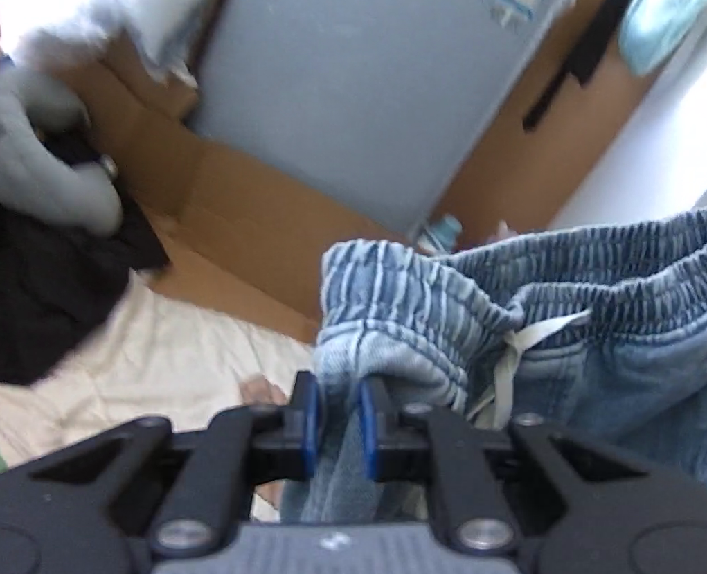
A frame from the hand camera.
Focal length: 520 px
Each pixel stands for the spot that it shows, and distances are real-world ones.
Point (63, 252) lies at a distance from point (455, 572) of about 64.6 centimeters.
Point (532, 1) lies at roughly 61.9 centimeters from the camera.
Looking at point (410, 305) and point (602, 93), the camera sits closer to point (410, 305).
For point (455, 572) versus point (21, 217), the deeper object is point (21, 217).
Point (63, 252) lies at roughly 57.1 centimeters from the camera.
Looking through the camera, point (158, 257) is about 77.4 centimeters away.
